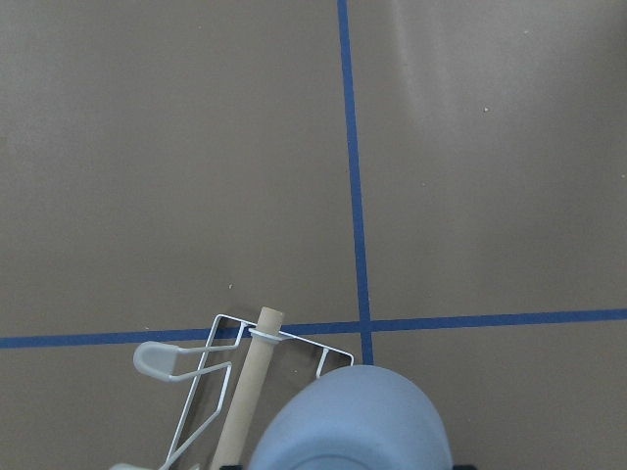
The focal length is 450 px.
Question: Compute the depth of the spot at pixel column 245, row 263 in camera coordinates.
Answer: Maybe 44.2 cm.

Question: Compute the depth of the spot at pixel column 606, row 351 in camera coordinates.
Answer: Maybe 41.7 cm.

Question: Compute the depth of the spot at pixel column 144, row 135 in camera coordinates.
Answer: Maybe 47.3 cm.

